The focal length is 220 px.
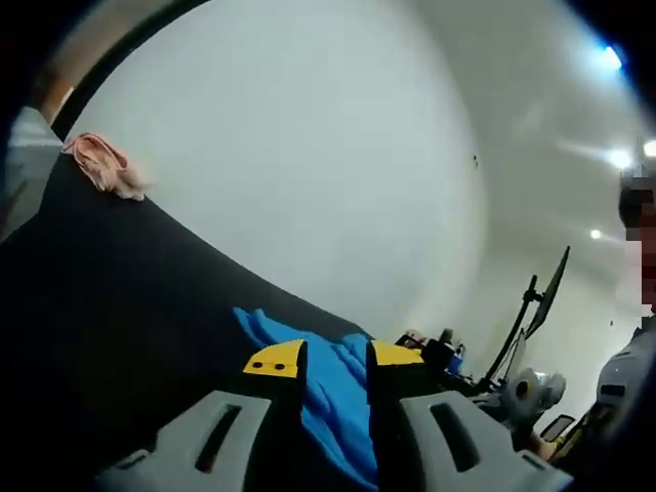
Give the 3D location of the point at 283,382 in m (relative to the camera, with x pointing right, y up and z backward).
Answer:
(-0.019, -0.053, -0.070)

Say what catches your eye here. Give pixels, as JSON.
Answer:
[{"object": "table", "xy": [133, 308]}, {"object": "person", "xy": [630, 369]}, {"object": "crumpled pink cloth", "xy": [108, 166]}, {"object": "blue cloth", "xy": [328, 375]}]

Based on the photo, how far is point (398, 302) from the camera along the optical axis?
1185 millimetres

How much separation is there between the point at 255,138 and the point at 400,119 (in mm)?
646

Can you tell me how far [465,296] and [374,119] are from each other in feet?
7.495

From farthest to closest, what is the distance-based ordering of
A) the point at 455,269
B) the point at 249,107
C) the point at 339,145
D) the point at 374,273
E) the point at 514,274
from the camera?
the point at 514,274 → the point at 455,269 → the point at 374,273 → the point at 339,145 → the point at 249,107

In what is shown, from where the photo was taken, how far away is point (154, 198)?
1.329 ft

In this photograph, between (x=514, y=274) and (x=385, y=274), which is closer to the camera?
(x=385, y=274)

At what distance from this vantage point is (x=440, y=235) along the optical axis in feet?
4.164

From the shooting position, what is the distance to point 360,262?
0.897 m

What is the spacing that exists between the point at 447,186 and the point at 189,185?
4.359 feet

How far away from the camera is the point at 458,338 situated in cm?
202.0

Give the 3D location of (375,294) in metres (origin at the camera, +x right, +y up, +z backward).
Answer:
(0.213, -0.234, -1.024)

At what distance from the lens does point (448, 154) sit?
1115 millimetres

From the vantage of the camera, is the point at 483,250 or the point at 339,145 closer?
the point at 339,145

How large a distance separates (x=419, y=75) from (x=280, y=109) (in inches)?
32.99

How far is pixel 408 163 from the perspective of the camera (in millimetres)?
908

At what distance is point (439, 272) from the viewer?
1.414 metres
